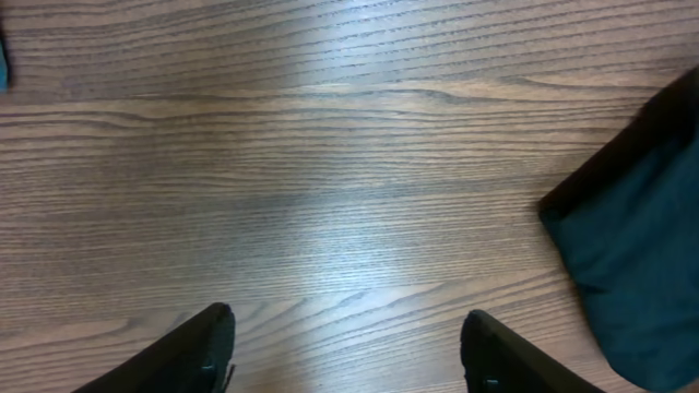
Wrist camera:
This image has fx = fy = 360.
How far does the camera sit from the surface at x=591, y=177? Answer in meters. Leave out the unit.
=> 0.282
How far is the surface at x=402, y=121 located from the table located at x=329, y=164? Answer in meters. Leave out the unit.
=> 0.058
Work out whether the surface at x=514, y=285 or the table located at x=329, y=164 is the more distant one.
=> surface at x=514, y=285
